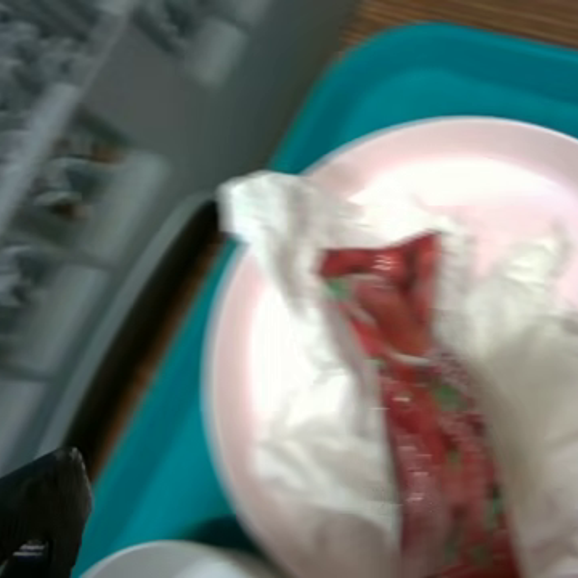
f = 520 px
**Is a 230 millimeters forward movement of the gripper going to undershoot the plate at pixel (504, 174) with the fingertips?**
No

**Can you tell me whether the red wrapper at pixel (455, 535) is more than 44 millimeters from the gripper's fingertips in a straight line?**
Yes

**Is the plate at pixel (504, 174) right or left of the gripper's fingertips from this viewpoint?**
Right

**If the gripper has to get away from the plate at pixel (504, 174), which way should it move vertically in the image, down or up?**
Down

